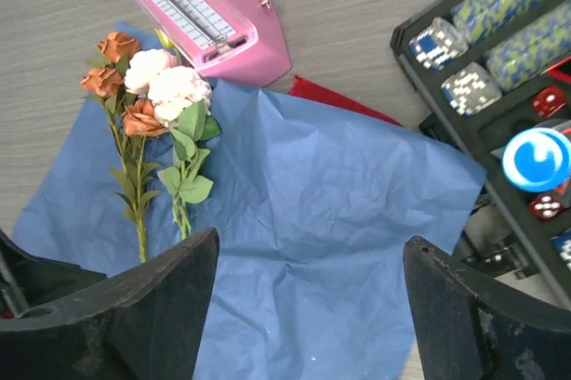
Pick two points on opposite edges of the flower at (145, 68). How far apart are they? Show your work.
True size ≈ 6.4 cm
Endpoints: (126, 86), (165, 50)
Size in the image = √((165 - 126)² + (86 - 50)²) = 53 px
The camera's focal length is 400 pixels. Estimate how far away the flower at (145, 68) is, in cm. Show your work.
Distance from the camera = focal length · true size / size in the image = 400 · 6.4 / 53 = 48.3 cm
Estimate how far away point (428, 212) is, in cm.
35.5
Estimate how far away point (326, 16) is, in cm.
45.3
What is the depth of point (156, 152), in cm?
51.0
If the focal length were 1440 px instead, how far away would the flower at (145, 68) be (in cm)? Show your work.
Distance from the camera = focal length · true size / size in the image = 1440 · 6.4 / 53 = 173.9 cm
